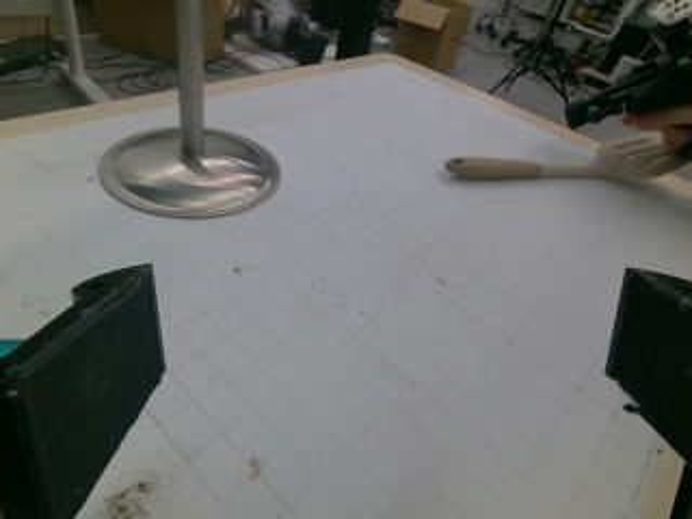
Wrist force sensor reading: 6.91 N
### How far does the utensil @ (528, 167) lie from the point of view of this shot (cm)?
50.8 centimetres

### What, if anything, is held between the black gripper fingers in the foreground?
Nothing.

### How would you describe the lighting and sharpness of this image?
Rather dim and slightly blurry.

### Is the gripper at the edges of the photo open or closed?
It is open.

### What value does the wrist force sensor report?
The wrist force sensor reports 6.91 N.

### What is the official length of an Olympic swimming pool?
50 metres.

